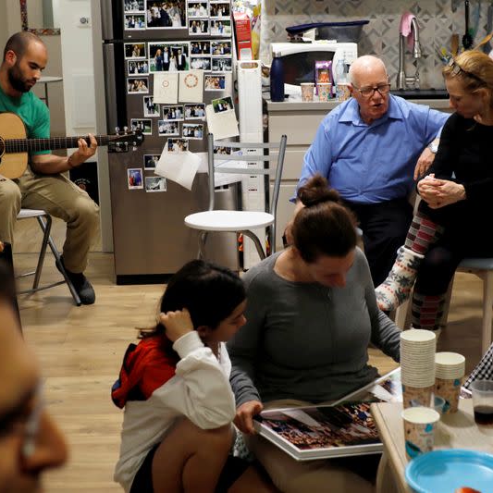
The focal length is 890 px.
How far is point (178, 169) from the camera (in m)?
4.508
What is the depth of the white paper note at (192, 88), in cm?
452.0
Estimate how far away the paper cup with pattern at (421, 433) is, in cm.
158.8
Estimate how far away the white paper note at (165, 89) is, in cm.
450.8
